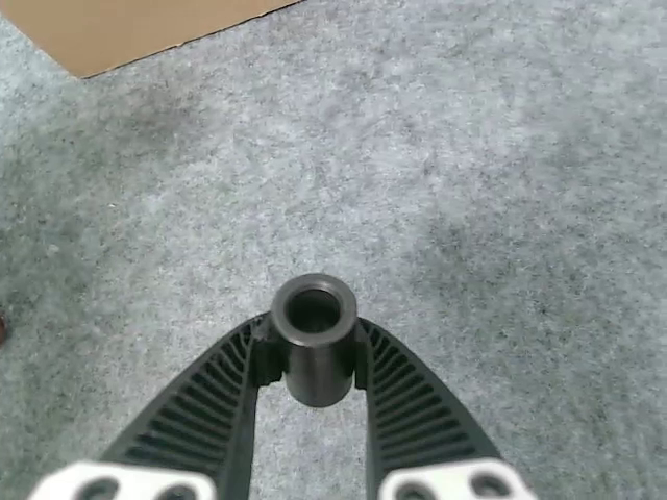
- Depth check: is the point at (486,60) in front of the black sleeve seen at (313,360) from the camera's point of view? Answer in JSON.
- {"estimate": false}
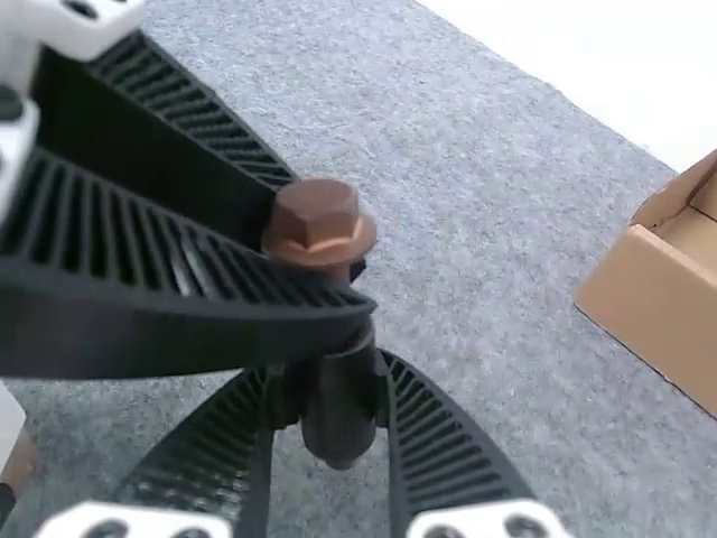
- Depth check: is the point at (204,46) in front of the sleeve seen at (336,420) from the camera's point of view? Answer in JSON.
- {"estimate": false}
